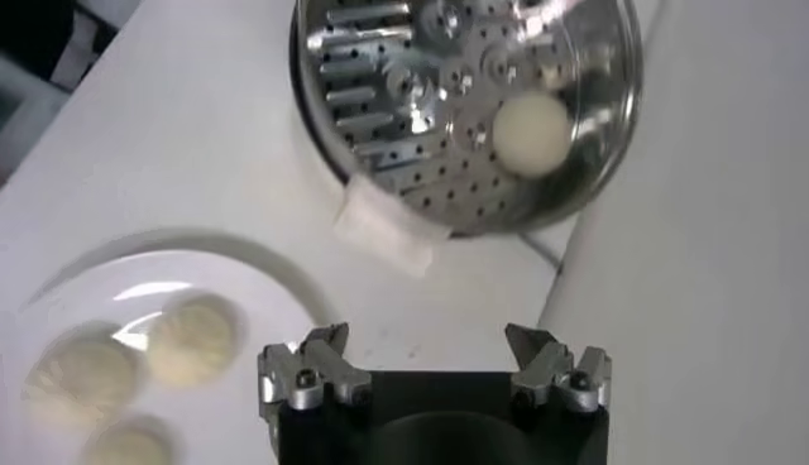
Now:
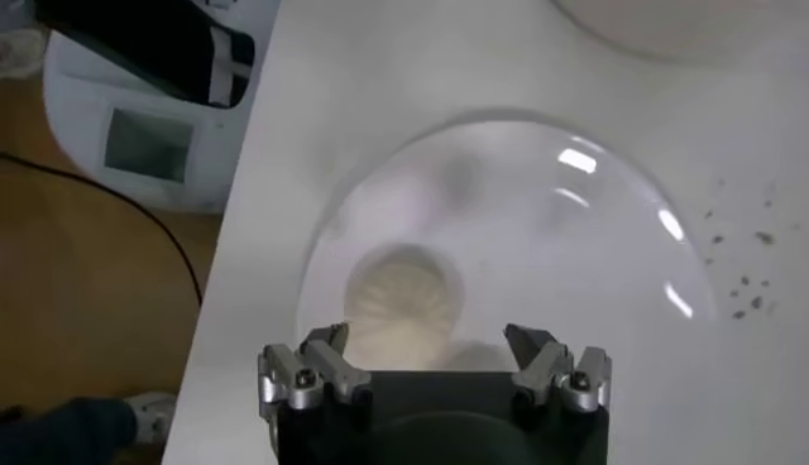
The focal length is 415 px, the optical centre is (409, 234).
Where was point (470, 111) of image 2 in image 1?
[212, 230]
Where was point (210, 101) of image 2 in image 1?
[53, 80]
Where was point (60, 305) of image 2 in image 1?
out of view
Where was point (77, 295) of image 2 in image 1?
out of view
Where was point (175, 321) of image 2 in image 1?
out of view
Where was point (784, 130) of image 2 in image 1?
[442, 300]
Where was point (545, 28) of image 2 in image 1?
[295, 182]
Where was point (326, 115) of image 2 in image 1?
[83, 202]
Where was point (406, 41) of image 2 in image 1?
[177, 160]
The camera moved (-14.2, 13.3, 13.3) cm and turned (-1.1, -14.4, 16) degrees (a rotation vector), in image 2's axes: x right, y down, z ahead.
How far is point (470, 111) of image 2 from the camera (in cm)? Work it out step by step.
Same point in image 1: (212, 230)
Lens distortion: small
With the camera's turn undone = (212, 230) rotated by (1.1, 14.4, -16) degrees = (332, 259)
Disparity in y = 259 - 111 = 148 px
Pixels from centre = 259 - 234 = 25 px
Depth = (focal length * move down - pixels from centre * move ahead) / disparity = (415 * 13.3 - 25 * 13.3) / 148 = (5519.5 - 332.5) / 148 = 5187 / 148 = 35.0 cm
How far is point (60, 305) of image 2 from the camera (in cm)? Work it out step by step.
Same point in image 1: out of view, so can't triangulate
Depth by eye ~ 102.1 cm
